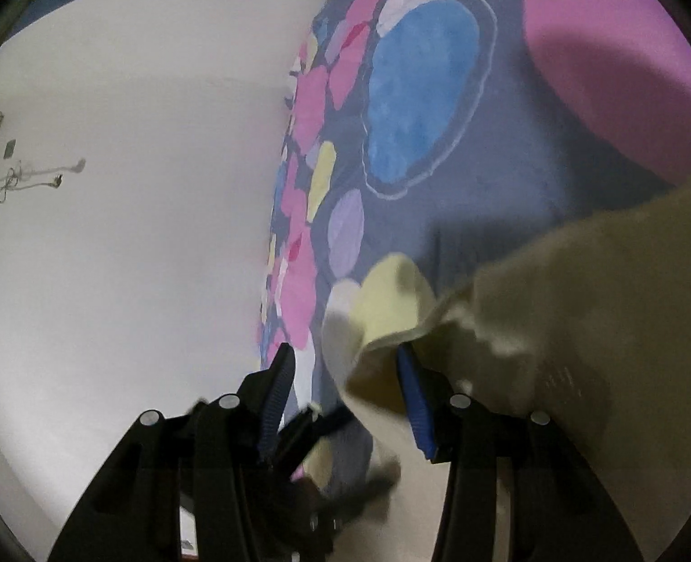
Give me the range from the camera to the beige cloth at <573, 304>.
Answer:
2.4 in
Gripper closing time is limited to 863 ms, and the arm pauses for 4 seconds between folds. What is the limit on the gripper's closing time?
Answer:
863 ms
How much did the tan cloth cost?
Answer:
The photo can't show that.
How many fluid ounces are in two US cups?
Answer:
Two US cups hold 16 US fluid ounces.
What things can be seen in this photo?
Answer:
A black gripper, a tan cloth, a colorful patterned sheet, a pale wall and some thin wires on the wall.
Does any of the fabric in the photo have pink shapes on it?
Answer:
Yes, it does.
